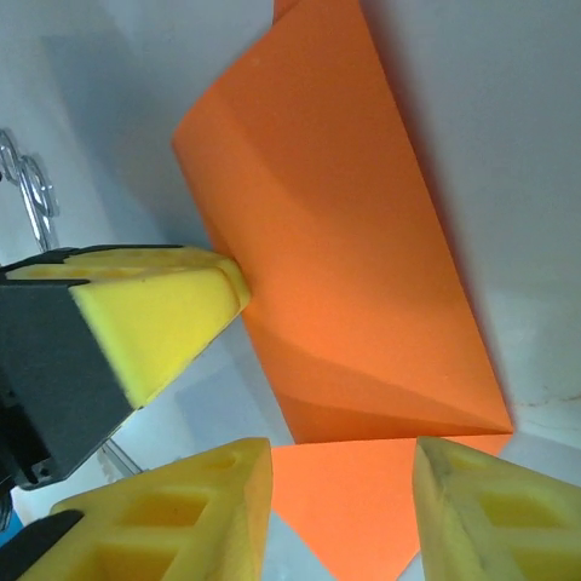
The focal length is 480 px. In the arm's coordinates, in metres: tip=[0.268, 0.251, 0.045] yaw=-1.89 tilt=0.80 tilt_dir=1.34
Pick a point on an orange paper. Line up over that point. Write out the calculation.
Orange paper: pixel (343, 493)
Where the gripper would land: (439, 385)
Offset right in the picture ≈ -0.031 m
Offset up in the picture ≈ -0.069 m
Picture right, in the arm's axes = (cos(yaw), sin(yaw)) = (cos(-1.89), sin(-1.89)) = (-0.314, -0.949)
Picture up, in the arm's axes = (-sin(yaw), cos(yaw)) = (0.949, -0.314)
Move = offset right × picture right + offset up × picture up = -0.031 × (-0.314, -0.949) + (-0.069) × (0.949, -0.314) = (-0.056, 0.051) m
Goal = tip + move = (0.268, 0.251) + (-0.056, 0.051) = (0.212, 0.302) m
Distance to move = √((-0.056)² + 0.051²) = 0.076 m
Lined up before moving (within 0.02 m)? 0.076 ≥ 0.02, so no
